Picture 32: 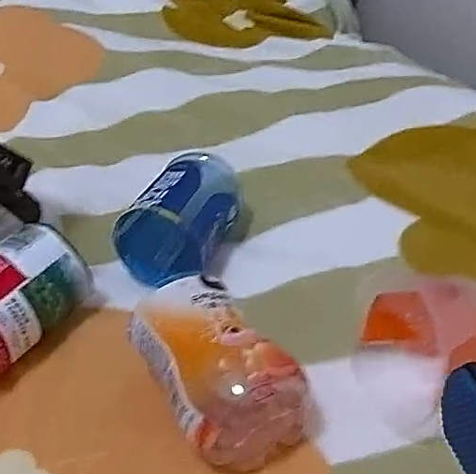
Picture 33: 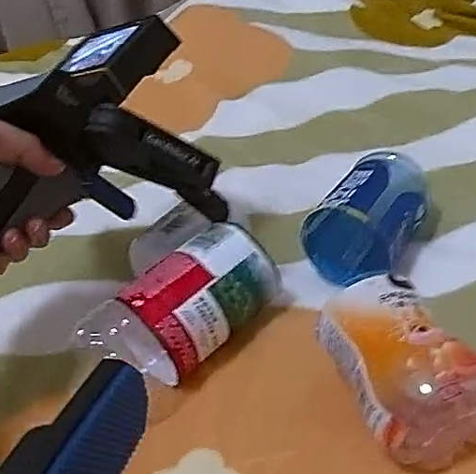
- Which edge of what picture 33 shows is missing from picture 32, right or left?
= left
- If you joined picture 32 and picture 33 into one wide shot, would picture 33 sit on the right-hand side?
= no
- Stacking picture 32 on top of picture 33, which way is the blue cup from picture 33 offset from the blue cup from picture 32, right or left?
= right
